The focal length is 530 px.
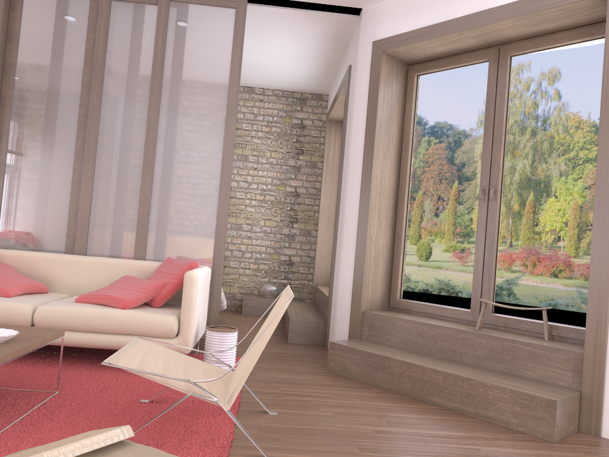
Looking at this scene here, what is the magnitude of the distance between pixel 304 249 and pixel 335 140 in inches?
64.0

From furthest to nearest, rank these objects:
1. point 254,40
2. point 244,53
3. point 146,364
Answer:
point 244,53, point 254,40, point 146,364

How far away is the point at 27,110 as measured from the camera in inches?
188

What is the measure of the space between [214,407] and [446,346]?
1848mm

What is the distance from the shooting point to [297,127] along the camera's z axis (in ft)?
25.3

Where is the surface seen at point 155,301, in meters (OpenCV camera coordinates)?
(-1.12, 0.55, 3.96)

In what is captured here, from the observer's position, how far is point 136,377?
3.55m

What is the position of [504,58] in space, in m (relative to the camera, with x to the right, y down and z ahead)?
(1.60, -1.36, 4.23)

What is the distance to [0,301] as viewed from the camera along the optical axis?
3635 mm

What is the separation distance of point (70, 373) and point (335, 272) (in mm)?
2601

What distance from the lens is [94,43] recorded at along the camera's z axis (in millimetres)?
4831

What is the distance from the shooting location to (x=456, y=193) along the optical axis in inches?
175

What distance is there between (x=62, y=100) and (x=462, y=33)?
11.6 ft

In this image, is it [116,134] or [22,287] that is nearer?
[22,287]

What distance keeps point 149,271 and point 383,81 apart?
2.62 m

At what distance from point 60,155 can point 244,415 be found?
3106 mm

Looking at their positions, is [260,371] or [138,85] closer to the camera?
[260,371]

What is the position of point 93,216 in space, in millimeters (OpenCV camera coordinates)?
(-1907, -105, 4756)

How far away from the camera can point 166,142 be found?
4766 mm

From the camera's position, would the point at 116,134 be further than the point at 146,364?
Yes

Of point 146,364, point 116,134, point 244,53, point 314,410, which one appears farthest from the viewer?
point 244,53

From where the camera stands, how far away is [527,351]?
3.55 metres

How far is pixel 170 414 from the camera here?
2883 mm
